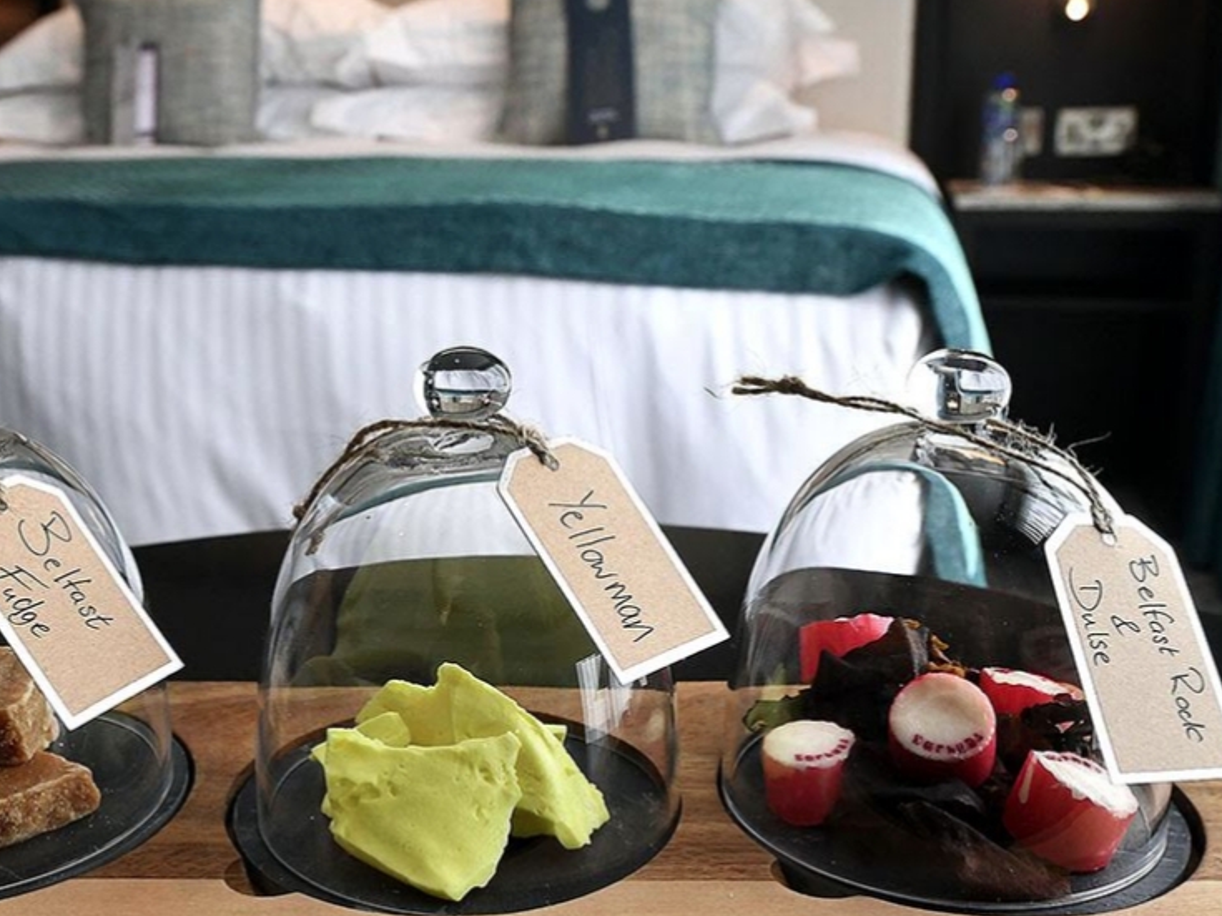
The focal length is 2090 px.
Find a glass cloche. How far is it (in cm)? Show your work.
Pixel: (443, 687)
Endpoints: (424, 366), (481, 910)
Span in the image = sqrt((481 - 424)^2 + (910 - 366)^2) = 547 px
Actual span: about 15.9 cm
Depth = focal length * actual span / span in the image = 2090 * 15.9 / 547 = 60.8 cm
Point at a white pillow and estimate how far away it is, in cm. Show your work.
Pixel: (486, 107)
Endpoints: (261, 107), (815, 115)
Span in the image = sqrt((815 - 261)^2 + (115 - 107)^2) = 554 px
Actual span: about 61.4 cm
Depth = focal length * actual span / span in the image = 2090 * 61.4 / 554 = 231.6 cm
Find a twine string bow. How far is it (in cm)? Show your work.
Pixel: (960, 433)
Endpoints: (735, 381), (1096, 484)
Span in the image = sqrt((1096 - 735)^2 + (484 - 381)^2) = 375 px
Actual span: about 10.7 cm
Depth = focal length * actual span / span in the image = 2090 * 10.7 / 375 = 59.6 cm
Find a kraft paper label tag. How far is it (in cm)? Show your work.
Pixel: (1141, 655)
Endpoints: (1081, 514), (1192, 782)
Span in the image = sqrt((1192 - 1081)^2 + (782 - 514)^2) = 290 px
Actual span: about 7.6 cm
Depth = focal length * actual span / span in the image = 2090 * 7.6 / 290 = 54.8 cm
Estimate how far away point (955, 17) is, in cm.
245.9
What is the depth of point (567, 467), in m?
0.584
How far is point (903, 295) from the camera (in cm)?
133.6
